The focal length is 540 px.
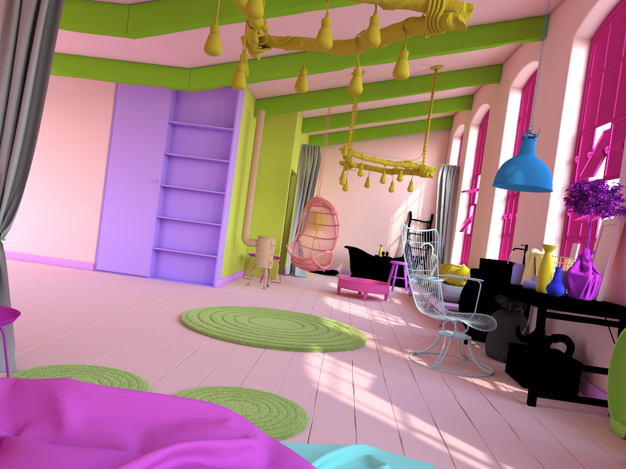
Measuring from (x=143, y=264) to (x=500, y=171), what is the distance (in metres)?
5.30

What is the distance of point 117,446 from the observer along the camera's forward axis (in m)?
1.65

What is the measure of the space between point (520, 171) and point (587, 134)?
153cm

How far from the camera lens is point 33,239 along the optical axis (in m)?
8.12

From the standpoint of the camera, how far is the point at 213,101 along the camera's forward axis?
814cm

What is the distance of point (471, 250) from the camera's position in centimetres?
931

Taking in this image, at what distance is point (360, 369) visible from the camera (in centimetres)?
439

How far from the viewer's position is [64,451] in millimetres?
1461

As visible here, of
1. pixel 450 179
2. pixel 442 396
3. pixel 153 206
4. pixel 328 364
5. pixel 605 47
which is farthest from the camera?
pixel 450 179

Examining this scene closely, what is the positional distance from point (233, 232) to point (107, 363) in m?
5.17

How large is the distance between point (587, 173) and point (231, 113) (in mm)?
4954

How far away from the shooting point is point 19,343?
12.6ft

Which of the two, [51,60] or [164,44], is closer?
[51,60]

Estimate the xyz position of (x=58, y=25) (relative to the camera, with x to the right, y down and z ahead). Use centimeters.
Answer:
(-159, -135, 339)

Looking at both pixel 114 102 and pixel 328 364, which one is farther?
pixel 114 102

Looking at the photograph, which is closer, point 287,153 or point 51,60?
point 51,60

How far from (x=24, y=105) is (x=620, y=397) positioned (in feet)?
14.3

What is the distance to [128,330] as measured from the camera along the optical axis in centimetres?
465

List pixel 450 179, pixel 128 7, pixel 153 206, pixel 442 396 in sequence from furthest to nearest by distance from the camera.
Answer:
1. pixel 450 179
2. pixel 153 206
3. pixel 128 7
4. pixel 442 396

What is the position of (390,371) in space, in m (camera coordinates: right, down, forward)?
(0.63, 1.07, 4.44)

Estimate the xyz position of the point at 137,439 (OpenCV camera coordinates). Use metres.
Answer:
(-0.55, 0.63, 1.71)

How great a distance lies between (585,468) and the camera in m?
2.93

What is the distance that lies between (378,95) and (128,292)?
16.7ft
